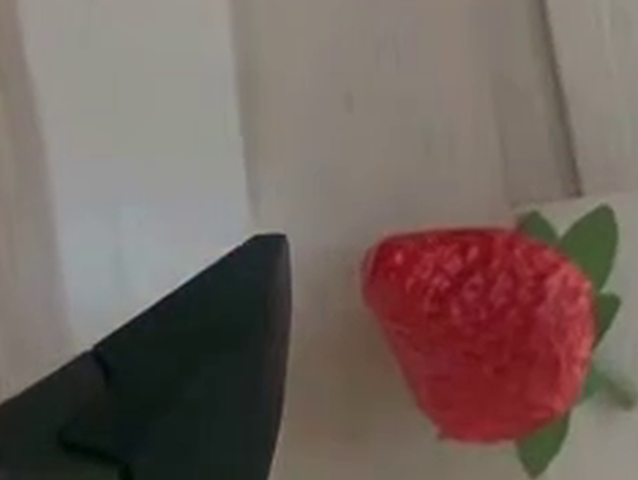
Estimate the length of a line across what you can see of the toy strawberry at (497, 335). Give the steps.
True size: about 3.1 cm
Opposite edges: (487, 229), (507, 441)
Size in pixels = sqrt((507 - 487)^2 + (441 - 229)^2) = 213 px
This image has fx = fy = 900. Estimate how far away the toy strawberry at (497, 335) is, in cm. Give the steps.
Depth = focal length * true size / size in pixels = 900 * 3.1 / 213 = 13.1 cm
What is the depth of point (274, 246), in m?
0.10
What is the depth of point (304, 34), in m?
0.16
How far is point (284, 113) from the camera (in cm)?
15.5
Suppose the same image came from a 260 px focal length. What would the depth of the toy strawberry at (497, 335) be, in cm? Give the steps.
Depth = focal length * true size / size in pixels = 260 * 3.1 / 213 = 3.8 cm
